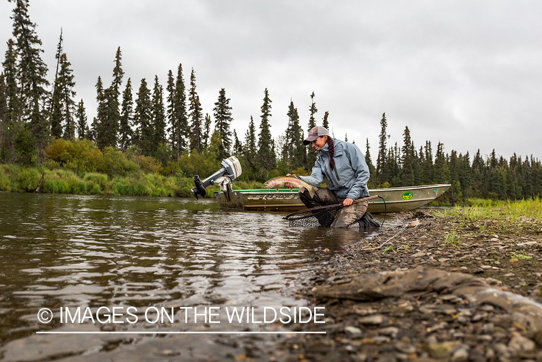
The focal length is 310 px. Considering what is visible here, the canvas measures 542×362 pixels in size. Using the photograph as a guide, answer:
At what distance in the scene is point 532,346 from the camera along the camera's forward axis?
4.58 ft

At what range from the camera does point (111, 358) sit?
161 centimetres

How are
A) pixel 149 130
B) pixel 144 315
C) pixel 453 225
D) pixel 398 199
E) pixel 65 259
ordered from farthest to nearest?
pixel 149 130
pixel 398 199
pixel 453 225
pixel 65 259
pixel 144 315

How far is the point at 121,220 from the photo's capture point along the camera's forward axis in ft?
26.6

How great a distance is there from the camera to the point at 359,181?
7.60m

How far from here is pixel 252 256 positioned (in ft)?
13.7

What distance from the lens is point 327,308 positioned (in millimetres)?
2242

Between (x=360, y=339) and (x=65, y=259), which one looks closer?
(x=360, y=339)

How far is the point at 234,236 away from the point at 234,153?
2630 inches

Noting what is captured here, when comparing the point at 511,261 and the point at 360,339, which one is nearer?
the point at 360,339

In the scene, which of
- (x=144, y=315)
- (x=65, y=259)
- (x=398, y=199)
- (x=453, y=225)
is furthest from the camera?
(x=398, y=199)

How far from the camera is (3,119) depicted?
123ft

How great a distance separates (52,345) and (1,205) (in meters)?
11.7

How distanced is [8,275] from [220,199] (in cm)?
1368

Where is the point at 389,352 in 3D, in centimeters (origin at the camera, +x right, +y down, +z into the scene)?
(57, 83, 152)

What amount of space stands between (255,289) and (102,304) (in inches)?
47.0

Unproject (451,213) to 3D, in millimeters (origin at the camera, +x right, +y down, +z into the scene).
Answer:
(6817, 1227, 11797)

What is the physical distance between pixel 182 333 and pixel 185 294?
2.28ft

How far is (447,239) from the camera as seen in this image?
4852 millimetres

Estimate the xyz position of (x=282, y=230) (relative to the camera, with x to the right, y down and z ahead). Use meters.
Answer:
(0.27, 1.16, 7.30)

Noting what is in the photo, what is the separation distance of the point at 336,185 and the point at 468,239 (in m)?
3.55

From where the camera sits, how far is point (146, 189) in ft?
97.0

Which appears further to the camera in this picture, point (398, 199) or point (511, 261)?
point (398, 199)
